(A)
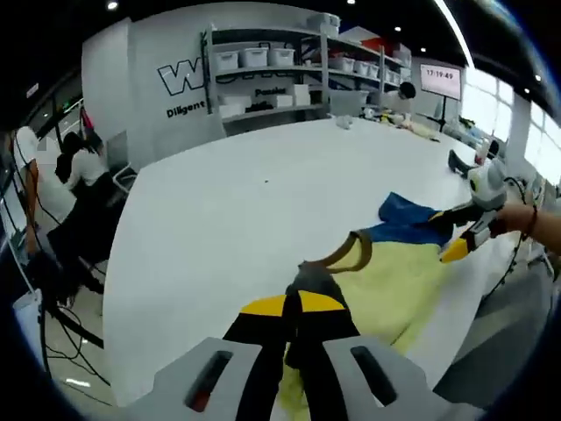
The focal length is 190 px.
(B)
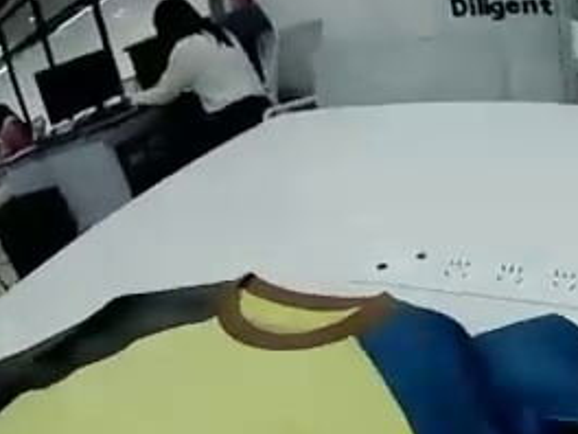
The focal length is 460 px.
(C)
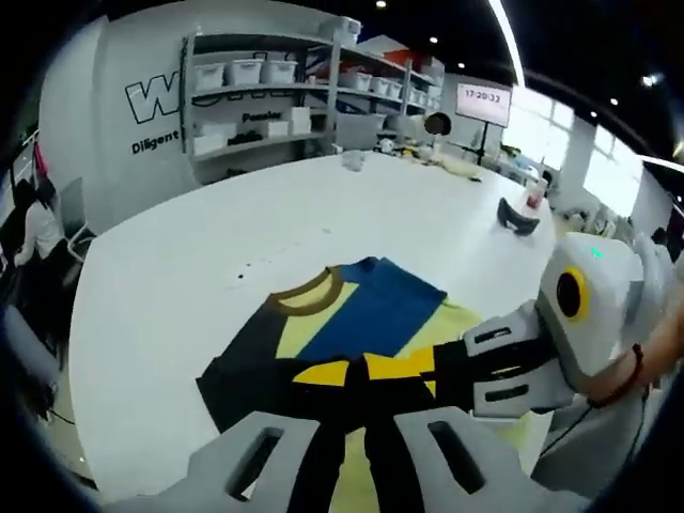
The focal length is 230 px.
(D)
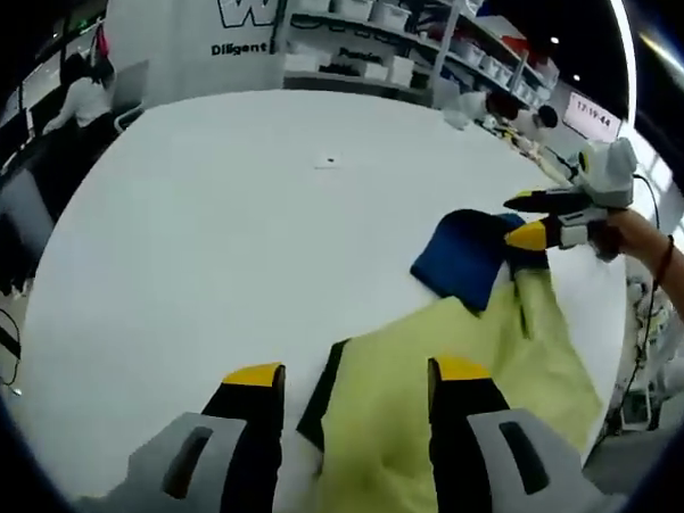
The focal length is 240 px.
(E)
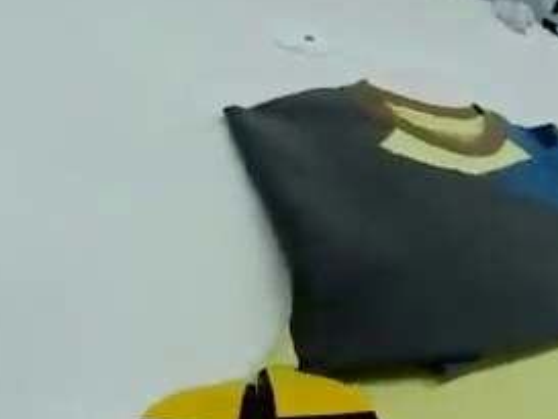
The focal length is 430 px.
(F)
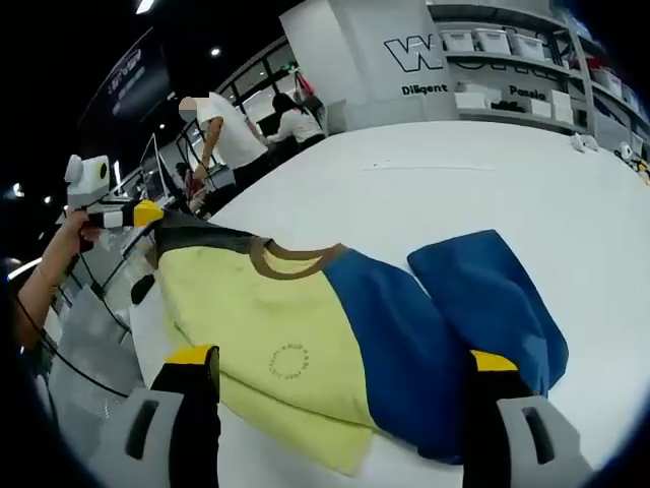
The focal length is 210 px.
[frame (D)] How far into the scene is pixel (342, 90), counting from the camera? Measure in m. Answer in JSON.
{"estimate_m": 2.10}
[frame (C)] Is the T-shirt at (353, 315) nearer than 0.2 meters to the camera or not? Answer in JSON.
{"estimate": false}
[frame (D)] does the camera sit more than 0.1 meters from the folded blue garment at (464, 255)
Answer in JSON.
{"estimate": true}
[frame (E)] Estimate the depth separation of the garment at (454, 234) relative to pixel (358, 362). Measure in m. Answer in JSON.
{"estimate_m": 0.06}
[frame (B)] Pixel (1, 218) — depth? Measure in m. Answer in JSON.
{"estimate_m": 2.39}
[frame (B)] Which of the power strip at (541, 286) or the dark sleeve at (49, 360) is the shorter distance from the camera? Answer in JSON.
{"estimate": "power strip"}
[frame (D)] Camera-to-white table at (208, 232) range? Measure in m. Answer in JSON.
{"estimate_m": 0.22}
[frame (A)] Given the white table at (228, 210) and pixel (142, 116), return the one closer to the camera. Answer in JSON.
{"estimate": "white table at (228, 210)"}
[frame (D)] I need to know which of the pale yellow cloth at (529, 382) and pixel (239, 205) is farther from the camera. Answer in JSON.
{"estimate": "pixel (239, 205)"}
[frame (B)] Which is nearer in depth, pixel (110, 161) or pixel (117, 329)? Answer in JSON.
{"estimate": "pixel (117, 329)"}
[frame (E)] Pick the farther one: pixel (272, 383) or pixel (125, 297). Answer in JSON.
{"estimate": "pixel (125, 297)"}
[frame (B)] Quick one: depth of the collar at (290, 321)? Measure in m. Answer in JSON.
{"estimate_m": 0.32}
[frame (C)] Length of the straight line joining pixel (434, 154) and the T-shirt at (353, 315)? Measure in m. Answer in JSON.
{"estimate_m": 1.54}
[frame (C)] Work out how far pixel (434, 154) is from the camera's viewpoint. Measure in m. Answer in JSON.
{"estimate_m": 1.47}
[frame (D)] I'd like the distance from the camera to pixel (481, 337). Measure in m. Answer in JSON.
{"estimate_m": 0.18}
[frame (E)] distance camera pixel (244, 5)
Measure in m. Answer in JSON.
{"estimate_m": 0.39}
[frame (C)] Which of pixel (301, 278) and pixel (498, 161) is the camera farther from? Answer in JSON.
{"estimate": "pixel (498, 161)"}
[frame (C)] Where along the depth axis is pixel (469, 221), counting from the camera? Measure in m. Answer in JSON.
{"estimate_m": 0.64}
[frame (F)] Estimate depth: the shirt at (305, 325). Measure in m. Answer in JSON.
{"estimate_m": 0.18}
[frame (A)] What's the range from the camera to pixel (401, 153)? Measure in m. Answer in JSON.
{"estimate_m": 0.67}
